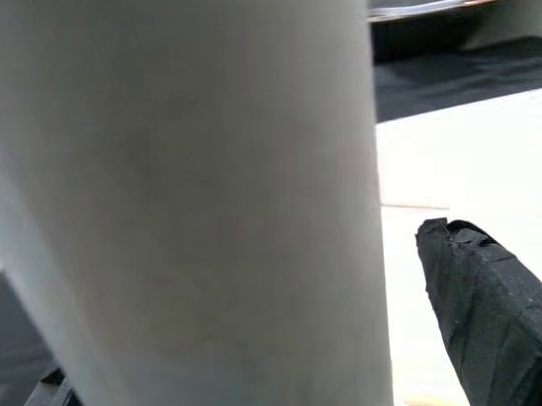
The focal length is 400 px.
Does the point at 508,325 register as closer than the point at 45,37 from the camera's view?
No

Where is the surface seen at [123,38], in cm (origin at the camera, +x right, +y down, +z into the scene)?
(-1.5, -1.7, 4.2)

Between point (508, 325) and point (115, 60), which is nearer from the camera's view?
point (115, 60)

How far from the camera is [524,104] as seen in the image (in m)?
0.346

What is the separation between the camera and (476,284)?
0.239 ft

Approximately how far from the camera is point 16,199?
52 millimetres

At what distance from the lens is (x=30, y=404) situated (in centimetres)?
7.0

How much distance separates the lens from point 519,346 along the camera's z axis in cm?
6.2

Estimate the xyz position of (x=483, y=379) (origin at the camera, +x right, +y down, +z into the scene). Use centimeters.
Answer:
(3.8, 3.2, 7.1)

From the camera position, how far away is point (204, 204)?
5.0 centimetres

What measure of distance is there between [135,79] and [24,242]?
3.0 centimetres

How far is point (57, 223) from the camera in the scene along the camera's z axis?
5.2 cm

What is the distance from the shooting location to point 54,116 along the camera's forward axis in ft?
0.146

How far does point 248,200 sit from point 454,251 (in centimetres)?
5.1

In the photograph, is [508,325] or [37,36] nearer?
[37,36]

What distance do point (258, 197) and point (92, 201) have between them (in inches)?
0.80

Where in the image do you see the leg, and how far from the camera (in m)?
(176, 200), 0.049 m
